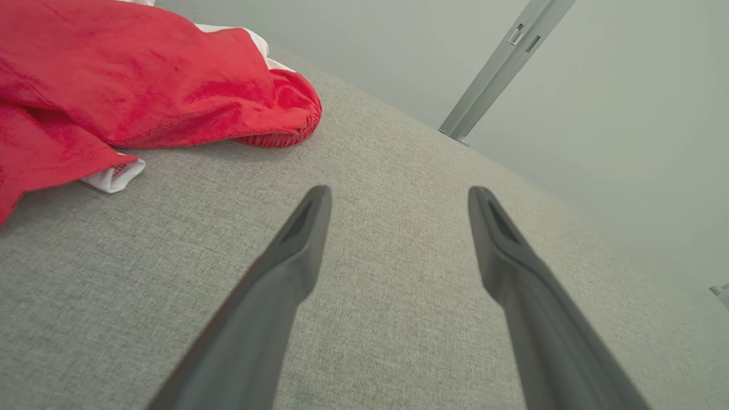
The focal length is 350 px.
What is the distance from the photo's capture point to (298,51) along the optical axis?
0.696 metres

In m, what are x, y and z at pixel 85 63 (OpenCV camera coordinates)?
(-0.158, -0.080, 0.193)

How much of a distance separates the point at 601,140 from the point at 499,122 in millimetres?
237

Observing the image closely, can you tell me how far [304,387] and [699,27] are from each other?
853 millimetres

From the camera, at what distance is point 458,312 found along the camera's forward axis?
23.8cm

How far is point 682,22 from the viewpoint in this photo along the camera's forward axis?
0.547 metres

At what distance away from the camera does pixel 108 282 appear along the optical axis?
0.164 m

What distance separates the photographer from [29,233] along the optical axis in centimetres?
16.1

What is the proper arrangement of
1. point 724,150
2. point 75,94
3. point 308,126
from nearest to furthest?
point 75,94, point 308,126, point 724,150

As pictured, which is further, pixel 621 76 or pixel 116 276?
pixel 621 76

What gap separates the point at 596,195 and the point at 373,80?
627 millimetres

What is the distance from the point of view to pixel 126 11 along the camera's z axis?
0.220 m

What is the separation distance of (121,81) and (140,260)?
0.110m

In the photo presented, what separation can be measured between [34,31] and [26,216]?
98 mm

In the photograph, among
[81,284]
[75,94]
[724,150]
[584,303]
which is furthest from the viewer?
[724,150]

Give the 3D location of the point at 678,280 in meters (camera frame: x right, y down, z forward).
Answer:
(0.476, 0.116, 0.486)

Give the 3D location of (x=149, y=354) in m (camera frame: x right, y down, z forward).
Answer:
(-0.092, 0.064, 0.155)

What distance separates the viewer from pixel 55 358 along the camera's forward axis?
14.1 cm

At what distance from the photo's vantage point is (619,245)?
1.502 ft

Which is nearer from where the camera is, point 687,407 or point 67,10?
point 67,10

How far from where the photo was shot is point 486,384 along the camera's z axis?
0.212 metres

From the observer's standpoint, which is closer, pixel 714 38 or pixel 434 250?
pixel 434 250

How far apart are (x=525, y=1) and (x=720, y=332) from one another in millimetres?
595
